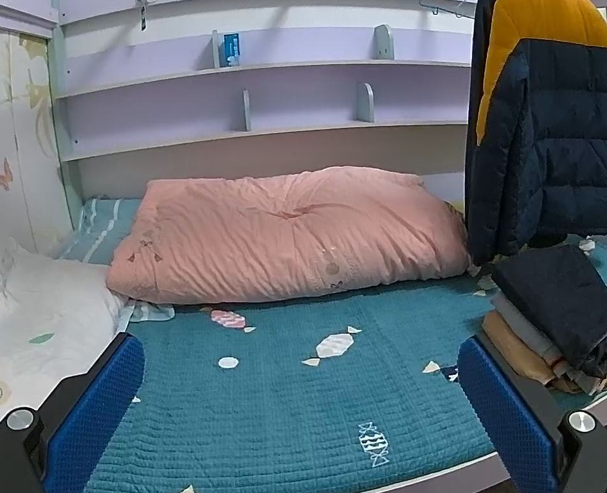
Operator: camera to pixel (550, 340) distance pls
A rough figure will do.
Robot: Approximately 60 centimetres.
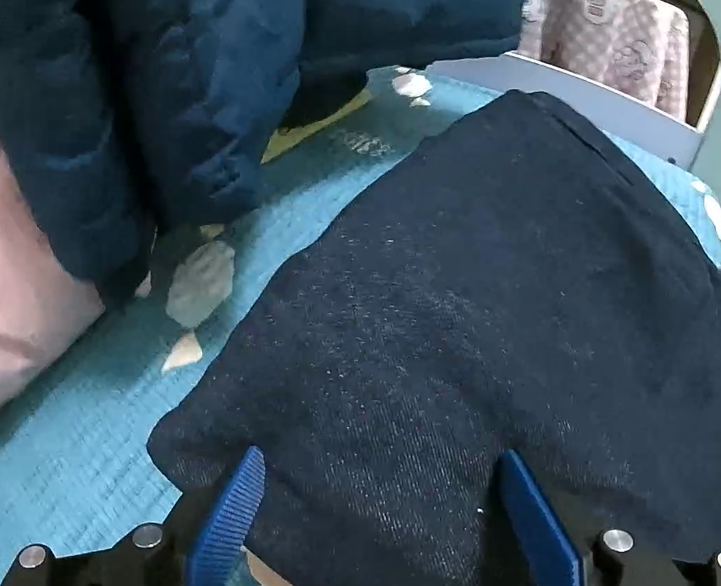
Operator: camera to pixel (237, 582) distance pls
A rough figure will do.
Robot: Approximately 18 centimetres.
